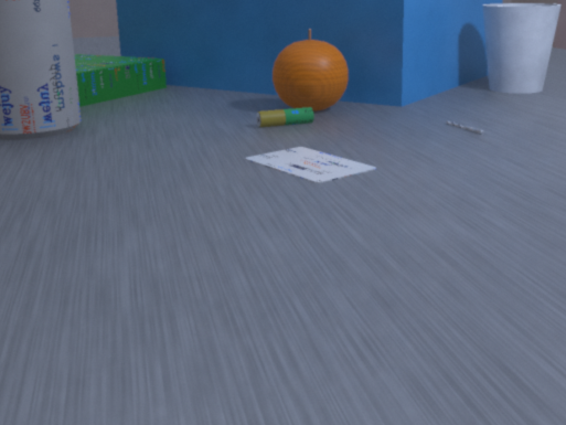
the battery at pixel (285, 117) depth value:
62.7 cm.
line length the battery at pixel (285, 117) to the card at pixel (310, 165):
13.8 cm.
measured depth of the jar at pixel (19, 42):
57.5 cm.
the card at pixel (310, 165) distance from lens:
50.0 cm.
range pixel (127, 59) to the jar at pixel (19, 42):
28.5 cm.
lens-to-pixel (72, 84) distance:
61.9 cm.
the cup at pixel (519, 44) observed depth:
75.0 cm.
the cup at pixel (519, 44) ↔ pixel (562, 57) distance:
37.7 cm.
